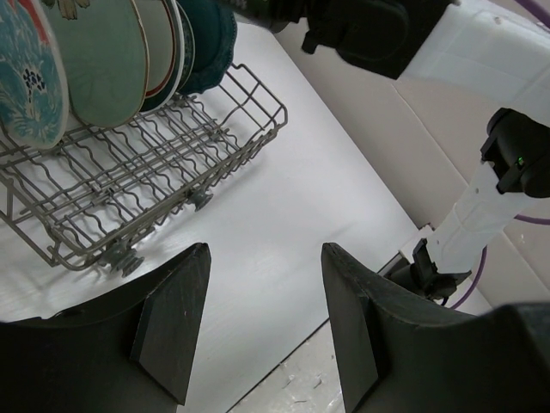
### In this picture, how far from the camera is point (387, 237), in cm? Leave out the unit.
73.6

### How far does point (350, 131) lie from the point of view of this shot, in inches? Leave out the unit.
36.3

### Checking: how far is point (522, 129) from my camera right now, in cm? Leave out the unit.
32.2

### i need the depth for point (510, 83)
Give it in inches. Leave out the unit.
9.9

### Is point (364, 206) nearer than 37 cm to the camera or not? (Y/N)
N

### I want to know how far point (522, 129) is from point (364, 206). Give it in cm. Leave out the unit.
43.2

